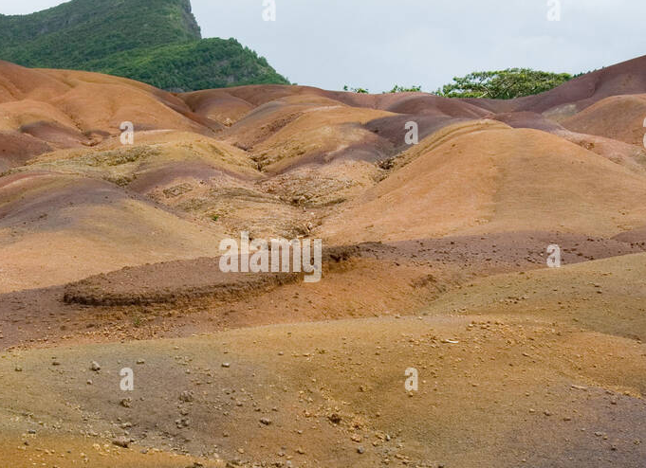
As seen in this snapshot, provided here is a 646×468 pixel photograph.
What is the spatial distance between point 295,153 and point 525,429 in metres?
33.0

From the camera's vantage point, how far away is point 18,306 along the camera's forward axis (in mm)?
16444

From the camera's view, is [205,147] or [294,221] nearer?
[294,221]

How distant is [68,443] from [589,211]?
20748 mm

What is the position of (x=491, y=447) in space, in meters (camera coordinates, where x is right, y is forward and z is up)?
(1.89, 9.37, -2.40)

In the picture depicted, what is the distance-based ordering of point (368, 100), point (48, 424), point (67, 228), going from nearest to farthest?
1. point (48, 424)
2. point (67, 228)
3. point (368, 100)

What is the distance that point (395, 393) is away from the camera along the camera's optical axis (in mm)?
10521

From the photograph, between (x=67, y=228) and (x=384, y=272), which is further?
(x=67, y=228)

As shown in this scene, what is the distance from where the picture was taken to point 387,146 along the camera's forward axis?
42.8 m

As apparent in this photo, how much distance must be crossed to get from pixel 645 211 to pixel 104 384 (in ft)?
66.8

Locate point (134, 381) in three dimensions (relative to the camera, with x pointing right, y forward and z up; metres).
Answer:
(-2.39, 10.38, -1.86)

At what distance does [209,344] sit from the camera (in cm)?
1174

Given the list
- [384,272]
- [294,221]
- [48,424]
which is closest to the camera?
[48,424]

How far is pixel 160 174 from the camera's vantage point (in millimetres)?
34951

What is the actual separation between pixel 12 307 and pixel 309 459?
9.57 meters

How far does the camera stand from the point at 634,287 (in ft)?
51.8

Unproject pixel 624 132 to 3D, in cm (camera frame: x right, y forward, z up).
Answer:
(1734, 5025, 580)

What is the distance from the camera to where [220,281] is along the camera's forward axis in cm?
1679

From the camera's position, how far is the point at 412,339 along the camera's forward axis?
1199 cm

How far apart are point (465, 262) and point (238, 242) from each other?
327 inches

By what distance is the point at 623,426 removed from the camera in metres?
9.95

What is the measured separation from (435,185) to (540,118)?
24.6 meters

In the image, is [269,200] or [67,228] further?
[269,200]
